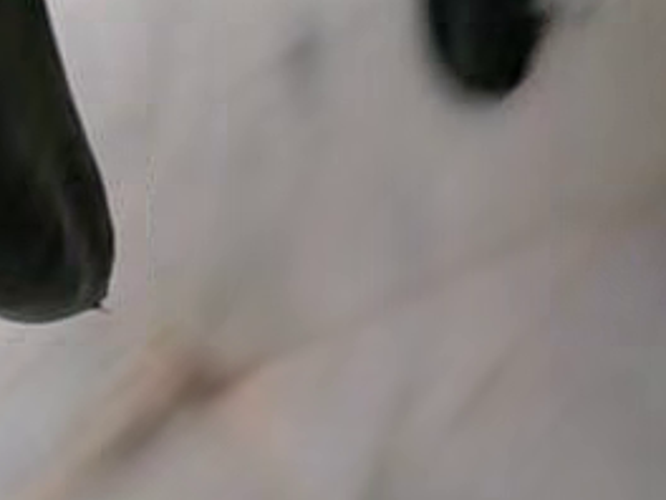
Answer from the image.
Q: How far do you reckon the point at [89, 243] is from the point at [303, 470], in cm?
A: approx. 54.0cm
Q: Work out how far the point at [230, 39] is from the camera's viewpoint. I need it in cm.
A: approx. 61.0cm
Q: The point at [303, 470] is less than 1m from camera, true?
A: yes
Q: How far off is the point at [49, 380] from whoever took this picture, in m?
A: approx. 0.618m
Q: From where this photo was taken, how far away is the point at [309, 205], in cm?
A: approx. 61.2cm
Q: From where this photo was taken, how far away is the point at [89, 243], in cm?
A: approx. 9.3cm
